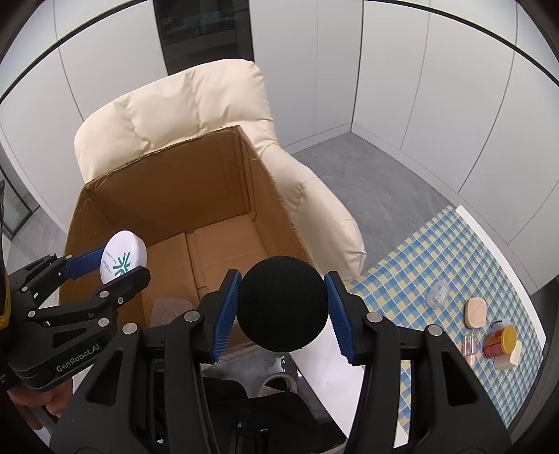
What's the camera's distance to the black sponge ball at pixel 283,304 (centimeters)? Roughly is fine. 11
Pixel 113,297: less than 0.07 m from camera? no
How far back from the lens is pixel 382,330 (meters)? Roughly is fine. 0.07
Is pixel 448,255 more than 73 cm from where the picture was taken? no
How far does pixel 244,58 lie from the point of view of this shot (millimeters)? 715
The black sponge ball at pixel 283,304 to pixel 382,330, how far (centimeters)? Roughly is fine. 6
